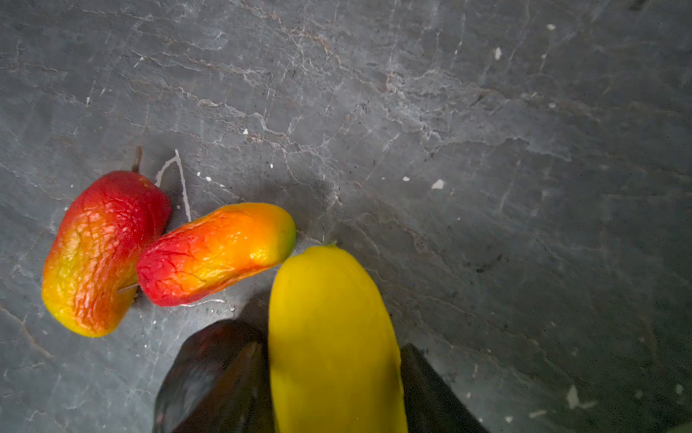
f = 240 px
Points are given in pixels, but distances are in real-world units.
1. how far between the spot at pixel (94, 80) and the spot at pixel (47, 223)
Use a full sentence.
Measured in 3D, the distance from the spot at pixel (94, 80) to the spot at pixel (47, 223) is 10 centimeters.
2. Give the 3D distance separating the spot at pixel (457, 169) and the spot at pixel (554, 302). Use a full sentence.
The distance from the spot at pixel (457, 169) to the spot at pixel (554, 302) is 7 centimeters.
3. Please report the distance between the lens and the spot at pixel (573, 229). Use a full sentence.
Seen from the camera, the spot at pixel (573, 229) lies at a depth of 12 centimeters.
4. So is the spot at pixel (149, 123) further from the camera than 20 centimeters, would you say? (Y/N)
N.
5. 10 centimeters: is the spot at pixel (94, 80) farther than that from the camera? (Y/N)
Y.
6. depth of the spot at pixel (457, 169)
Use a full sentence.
The spot at pixel (457, 169) appears at a camera distance of 12 centimeters.
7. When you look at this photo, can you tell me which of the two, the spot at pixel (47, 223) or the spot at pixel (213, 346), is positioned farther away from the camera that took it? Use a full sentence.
Measured from the camera, the farther of the spot at pixel (47, 223) and the spot at pixel (213, 346) is the spot at pixel (47, 223).
